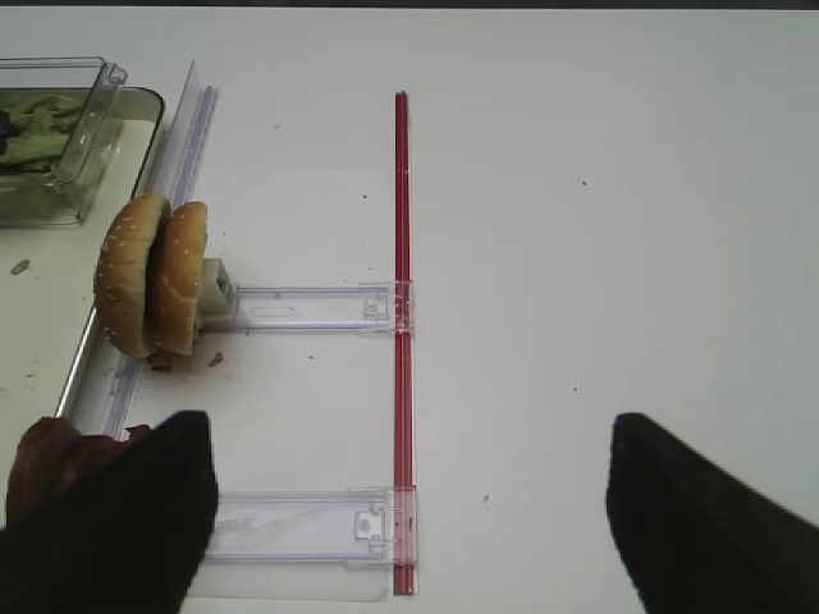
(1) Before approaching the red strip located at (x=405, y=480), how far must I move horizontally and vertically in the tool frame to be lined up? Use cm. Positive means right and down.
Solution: [-0.3, 14.9]
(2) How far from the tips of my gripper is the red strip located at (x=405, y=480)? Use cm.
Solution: 23.3
